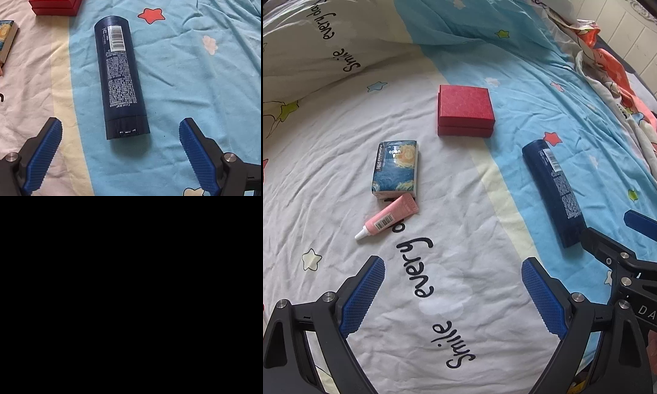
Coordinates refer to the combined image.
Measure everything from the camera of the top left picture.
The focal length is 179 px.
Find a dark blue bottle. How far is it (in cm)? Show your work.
Position in the image: (119, 75)
Edge pixels: (100, 79), (138, 73)
Span in the image = √((138 - 100)² + (79 - 73)²) = 38 px
Physical span ≈ 4.0 cm
Distance = focal length · physical span / span in the image = 179 · 4.0 / 38 = 18.8 cm
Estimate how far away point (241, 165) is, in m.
0.064
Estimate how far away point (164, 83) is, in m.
0.197
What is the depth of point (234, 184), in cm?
5.4
